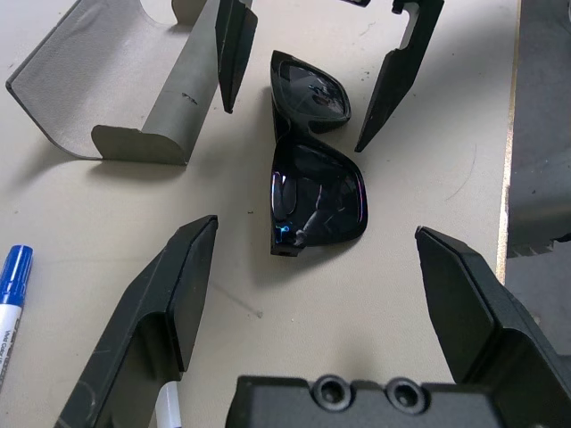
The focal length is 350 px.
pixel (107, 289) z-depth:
0.17 metres
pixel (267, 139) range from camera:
0.22 metres
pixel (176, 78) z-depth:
0.21 metres
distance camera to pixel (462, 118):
0.22 metres
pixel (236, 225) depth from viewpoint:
0.19 metres
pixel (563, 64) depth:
1.33 metres
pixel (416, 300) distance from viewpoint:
0.16 metres
